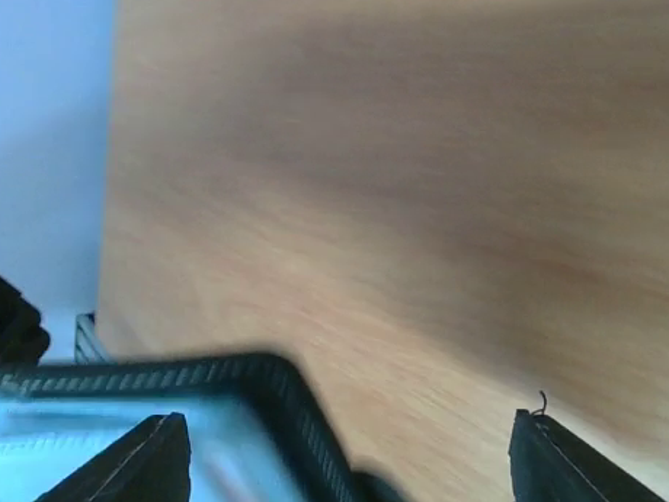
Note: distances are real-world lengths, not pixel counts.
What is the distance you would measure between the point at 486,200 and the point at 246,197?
0.206 m

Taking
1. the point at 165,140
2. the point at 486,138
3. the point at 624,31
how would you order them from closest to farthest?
the point at 624,31 → the point at 486,138 → the point at 165,140

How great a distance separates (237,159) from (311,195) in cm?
10.1

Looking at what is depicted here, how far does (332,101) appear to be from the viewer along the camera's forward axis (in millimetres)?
310

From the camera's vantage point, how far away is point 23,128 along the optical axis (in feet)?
2.317

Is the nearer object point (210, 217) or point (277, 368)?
point (277, 368)

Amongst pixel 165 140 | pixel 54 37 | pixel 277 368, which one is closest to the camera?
pixel 277 368

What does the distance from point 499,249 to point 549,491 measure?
14.9 cm

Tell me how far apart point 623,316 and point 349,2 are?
20.9cm

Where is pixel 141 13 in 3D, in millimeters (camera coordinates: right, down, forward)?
(-198, -244, 584)

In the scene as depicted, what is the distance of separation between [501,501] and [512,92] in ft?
0.512

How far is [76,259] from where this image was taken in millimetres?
776

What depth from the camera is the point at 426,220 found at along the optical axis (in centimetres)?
25.1

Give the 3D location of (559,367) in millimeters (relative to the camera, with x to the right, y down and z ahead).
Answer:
(78, 41, 198)

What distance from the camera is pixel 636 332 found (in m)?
0.176

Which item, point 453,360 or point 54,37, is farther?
point 54,37

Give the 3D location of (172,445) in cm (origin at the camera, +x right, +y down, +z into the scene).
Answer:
(-2.4, 2.9, 8.7)

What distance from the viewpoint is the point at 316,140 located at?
0.322 metres

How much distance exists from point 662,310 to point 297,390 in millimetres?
125

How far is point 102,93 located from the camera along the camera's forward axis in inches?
29.41

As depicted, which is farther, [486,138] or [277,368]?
[486,138]

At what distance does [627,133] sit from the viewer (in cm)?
17.8

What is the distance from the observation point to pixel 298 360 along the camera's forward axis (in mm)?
338
